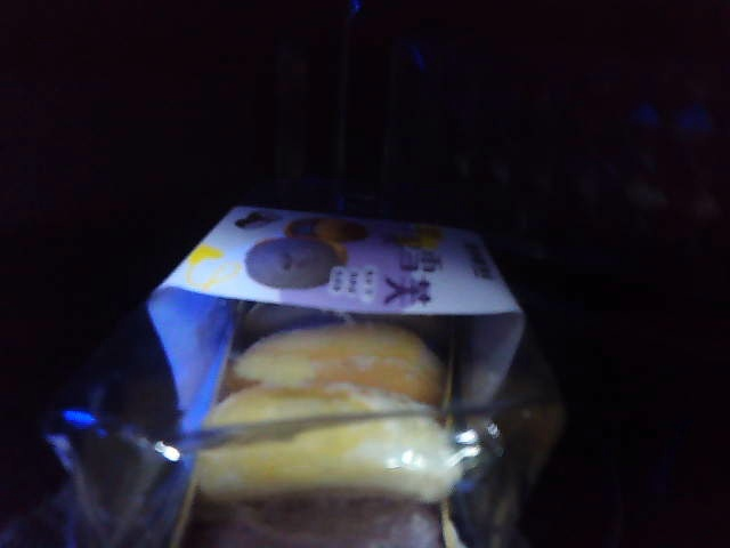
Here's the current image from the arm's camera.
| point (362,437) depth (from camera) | 77mm. |
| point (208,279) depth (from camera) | 91mm. |
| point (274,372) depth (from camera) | 85mm. |
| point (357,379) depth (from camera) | 83mm. |
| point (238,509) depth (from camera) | 75mm. |
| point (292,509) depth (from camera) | 75mm. |
